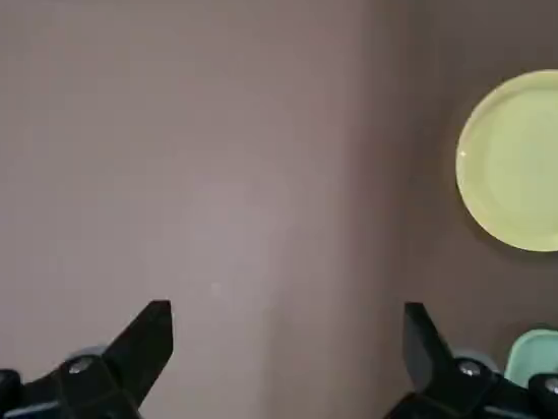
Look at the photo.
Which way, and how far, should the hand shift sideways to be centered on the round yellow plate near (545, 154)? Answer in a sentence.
The left-right offset of the round yellow plate with respect to the end effector is 254 millimetres to the right.

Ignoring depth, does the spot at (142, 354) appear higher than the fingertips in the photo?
No.

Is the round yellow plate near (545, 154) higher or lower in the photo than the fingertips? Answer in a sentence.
In the photo, the round yellow plate near (545, 154) appears higher than the fingertips.

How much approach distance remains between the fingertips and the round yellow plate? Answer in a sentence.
Ignoring sideways offset, the round yellow plate is ahead of the fingertips along the gripper's axis by 275 millimetres.

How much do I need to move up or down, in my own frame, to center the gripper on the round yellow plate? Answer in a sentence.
According to the wrist camera, the round yellow plate sits relative to the claw's center line at 45 millimetres up.

